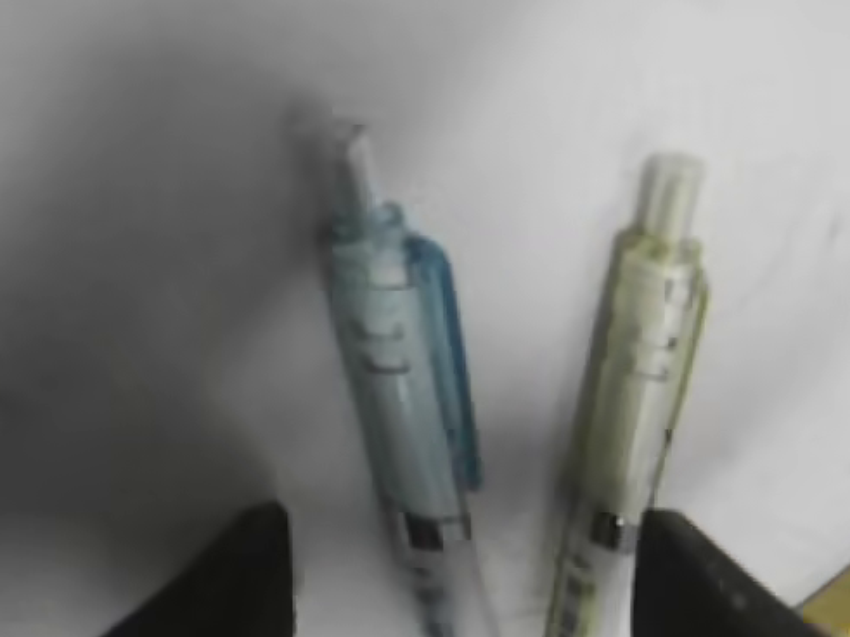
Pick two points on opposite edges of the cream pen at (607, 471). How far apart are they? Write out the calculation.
Physical span ≈ 1.4 cm
Opposite edges: (567, 462), (658, 483)
Span in pixels = √((658 − 567)² + (483 − 462)²) = 93 px
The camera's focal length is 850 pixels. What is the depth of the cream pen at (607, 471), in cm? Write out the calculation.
Depth = focal length × physical span / span in pixels = 850 × 1.4 / 93 = 12.8 cm
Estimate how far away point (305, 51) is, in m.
0.092
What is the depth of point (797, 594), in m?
0.166
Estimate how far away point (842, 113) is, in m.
0.118
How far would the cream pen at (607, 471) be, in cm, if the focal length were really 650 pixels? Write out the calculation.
Depth = focal length × physical span / span in pixels = 650 × 1.4 / 93 = 9.8 cm
